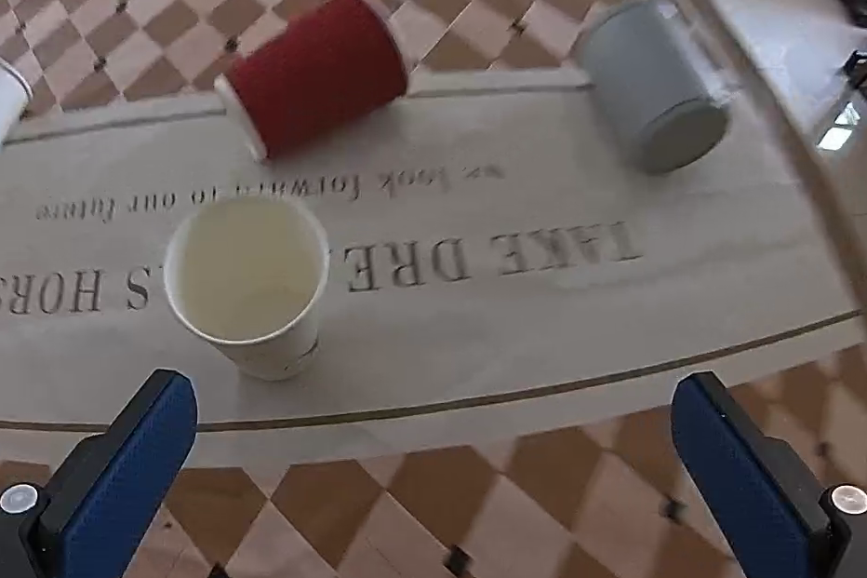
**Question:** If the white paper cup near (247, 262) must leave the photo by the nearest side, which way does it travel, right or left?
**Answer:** Left

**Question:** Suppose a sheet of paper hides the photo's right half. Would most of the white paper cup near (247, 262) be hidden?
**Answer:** No

